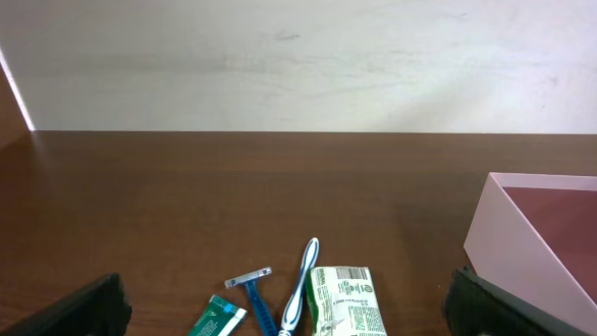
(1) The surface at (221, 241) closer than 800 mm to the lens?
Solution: Yes
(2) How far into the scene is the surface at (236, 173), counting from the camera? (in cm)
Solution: About 49.7 cm
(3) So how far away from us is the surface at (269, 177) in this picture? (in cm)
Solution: About 48.8 cm
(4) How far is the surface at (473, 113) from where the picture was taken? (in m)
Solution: About 0.609 m
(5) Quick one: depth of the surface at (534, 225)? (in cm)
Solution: About 33.5 cm
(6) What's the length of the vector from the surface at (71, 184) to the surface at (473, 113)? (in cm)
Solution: About 67.4 cm
